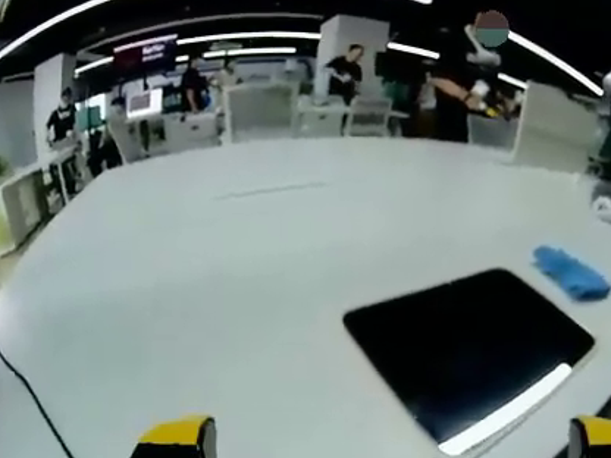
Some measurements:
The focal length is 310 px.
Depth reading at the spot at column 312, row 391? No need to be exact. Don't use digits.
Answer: twenty centimetres
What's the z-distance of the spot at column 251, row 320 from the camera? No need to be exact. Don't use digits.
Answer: twenty-seven centimetres
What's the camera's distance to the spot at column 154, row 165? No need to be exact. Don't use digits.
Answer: ninety-four centimetres
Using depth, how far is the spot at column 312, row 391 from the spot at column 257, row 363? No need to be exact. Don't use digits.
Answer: five centimetres
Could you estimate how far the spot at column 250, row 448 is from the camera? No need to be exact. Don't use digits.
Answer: sixteen centimetres
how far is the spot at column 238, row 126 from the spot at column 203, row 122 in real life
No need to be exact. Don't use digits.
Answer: ninety-eight centimetres
